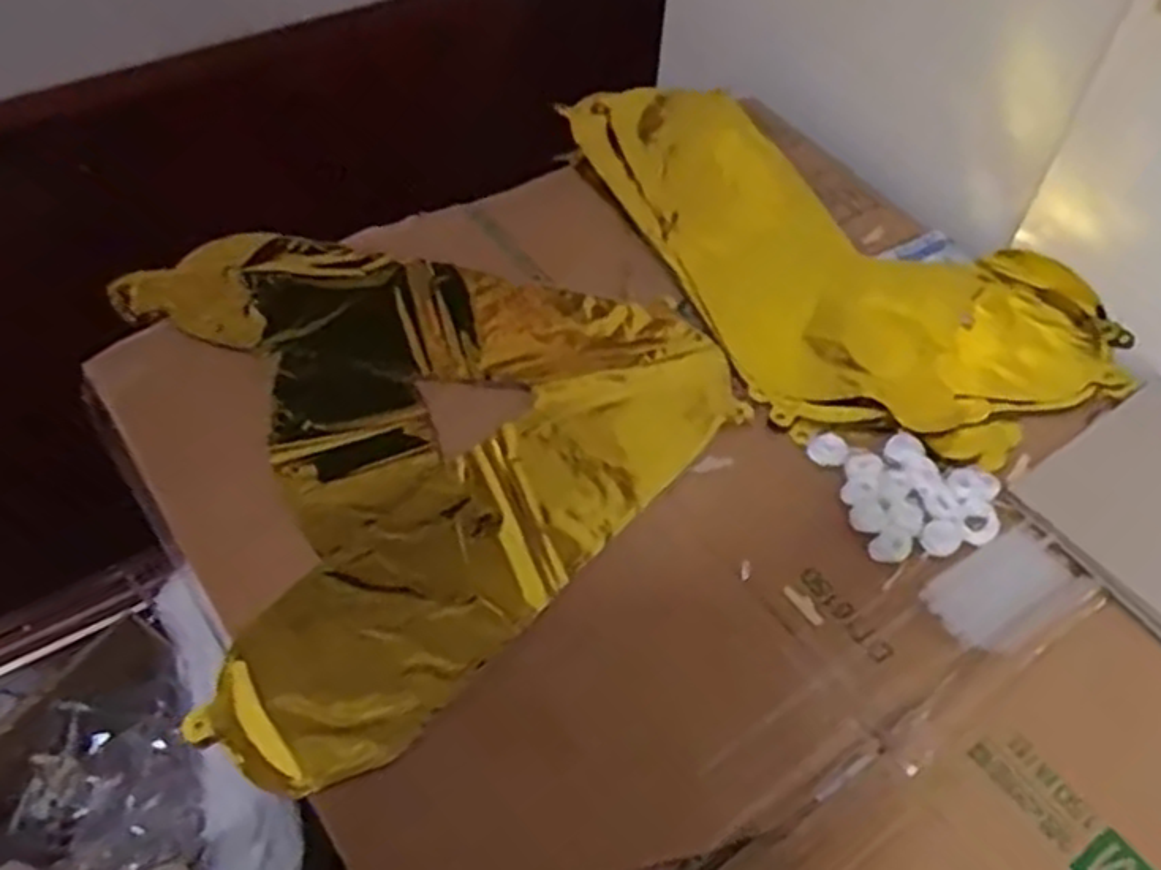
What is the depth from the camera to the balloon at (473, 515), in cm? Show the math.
Edge pixels: (123, 317), (689, 322)
Real size across the view ≈ 34.8 cm
Apparent size = √((689 − 123)² + (322 − 317)²) = 566 px
Focal length ≈ 980 px
Depth = focal length × real size / apparent size = 980 × 34.8 / 566 = 60.3 cm
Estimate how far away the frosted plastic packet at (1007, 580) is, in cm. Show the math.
Edge pixels: (950, 634), (1064, 556)
Real size across the view ≈ 7.6 cm
Apparent size = √((1064 − 950)² + (634 − 556)²) = 138 px
Depth = focal length × real size / apparent size = 980 × 7.6 / 138 = 54.0 cm
